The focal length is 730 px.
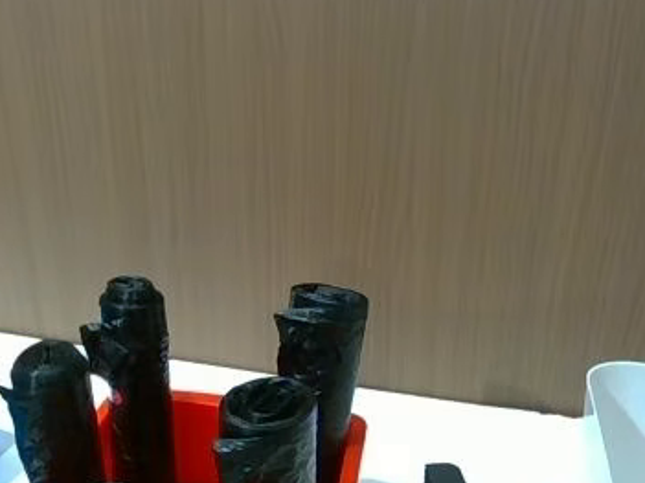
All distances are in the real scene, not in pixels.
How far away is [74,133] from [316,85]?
22.4 cm

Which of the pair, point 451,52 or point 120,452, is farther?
point 451,52

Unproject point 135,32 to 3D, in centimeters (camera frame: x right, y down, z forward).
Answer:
(-15.4, -17.1, 58.7)

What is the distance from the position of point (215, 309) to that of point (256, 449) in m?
0.368

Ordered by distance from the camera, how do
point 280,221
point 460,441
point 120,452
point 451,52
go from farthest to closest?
point 280,221 → point 460,441 → point 451,52 → point 120,452

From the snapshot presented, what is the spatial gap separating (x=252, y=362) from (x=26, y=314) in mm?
240

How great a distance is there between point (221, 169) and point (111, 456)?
0.256m

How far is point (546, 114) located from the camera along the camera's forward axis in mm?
539

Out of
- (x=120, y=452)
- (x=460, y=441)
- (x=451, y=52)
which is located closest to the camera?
(x=120, y=452)

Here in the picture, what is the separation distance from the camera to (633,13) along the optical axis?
50.6 cm

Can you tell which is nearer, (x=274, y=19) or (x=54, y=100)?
(x=274, y=19)

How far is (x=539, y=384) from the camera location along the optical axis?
61.3cm

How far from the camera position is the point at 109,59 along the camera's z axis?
0.599 meters

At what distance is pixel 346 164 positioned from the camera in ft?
1.917

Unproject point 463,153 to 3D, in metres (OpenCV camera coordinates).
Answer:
(0.106, -0.066, 0.561)

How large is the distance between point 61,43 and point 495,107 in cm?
35.9

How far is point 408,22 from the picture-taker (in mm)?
539

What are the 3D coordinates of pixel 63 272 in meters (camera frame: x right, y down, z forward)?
(-0.250, 0.030, 0.678)

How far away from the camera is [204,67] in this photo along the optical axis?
0.584 metres

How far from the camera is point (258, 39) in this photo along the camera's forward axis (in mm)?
567

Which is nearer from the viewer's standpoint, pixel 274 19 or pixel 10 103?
pixel 274 19

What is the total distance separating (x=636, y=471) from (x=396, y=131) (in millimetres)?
288

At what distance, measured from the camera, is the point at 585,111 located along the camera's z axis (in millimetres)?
533
